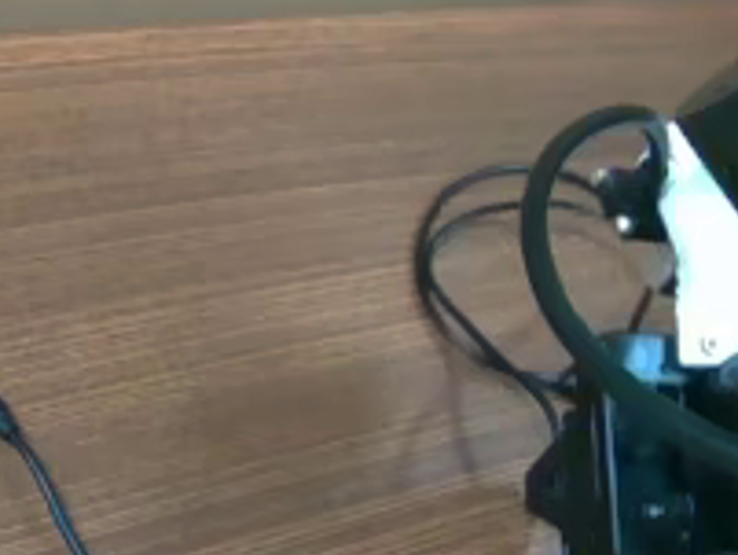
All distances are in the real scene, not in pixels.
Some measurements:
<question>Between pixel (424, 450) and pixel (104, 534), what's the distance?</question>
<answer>12.4 cm</answer>
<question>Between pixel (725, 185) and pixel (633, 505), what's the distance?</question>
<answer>9.9 cm</answer>
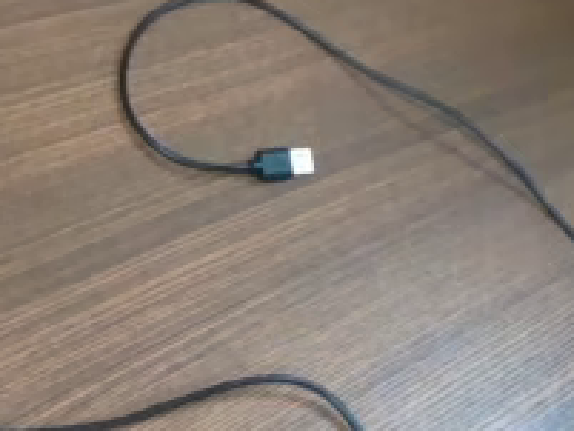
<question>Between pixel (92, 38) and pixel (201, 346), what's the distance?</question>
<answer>17.1 cm</answer>
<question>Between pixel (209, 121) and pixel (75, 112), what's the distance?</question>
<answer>6.7 cm</answer>
